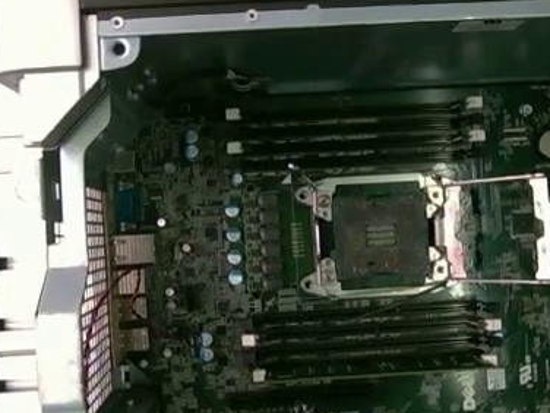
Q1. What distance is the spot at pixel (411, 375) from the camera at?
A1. Close to 36.5cm.

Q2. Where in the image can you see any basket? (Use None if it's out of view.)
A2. None

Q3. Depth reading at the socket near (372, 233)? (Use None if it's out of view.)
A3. The camera is 36.5cm from the socket near (372, 233).

